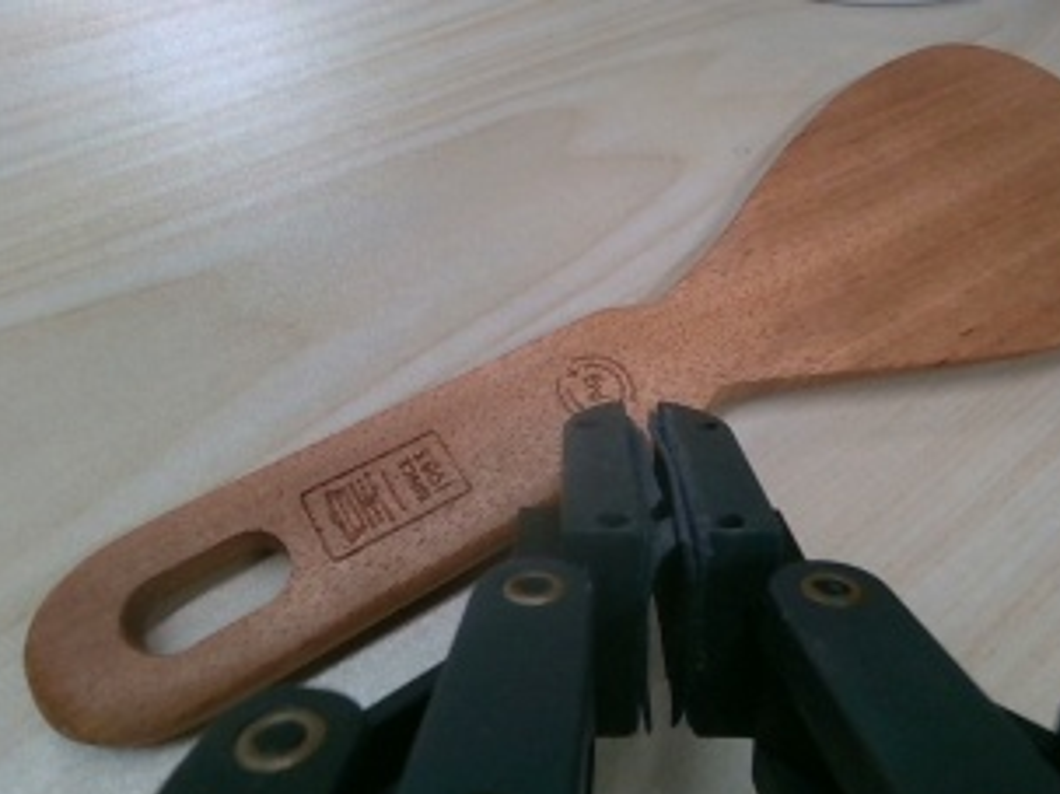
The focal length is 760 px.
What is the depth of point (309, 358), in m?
0.118
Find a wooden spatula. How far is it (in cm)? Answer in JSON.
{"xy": [967, 229], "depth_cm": 14.4}
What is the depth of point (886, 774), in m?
0.047
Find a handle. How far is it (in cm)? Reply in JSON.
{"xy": [383, 508], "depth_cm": 10.0}
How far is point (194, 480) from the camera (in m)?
0.106
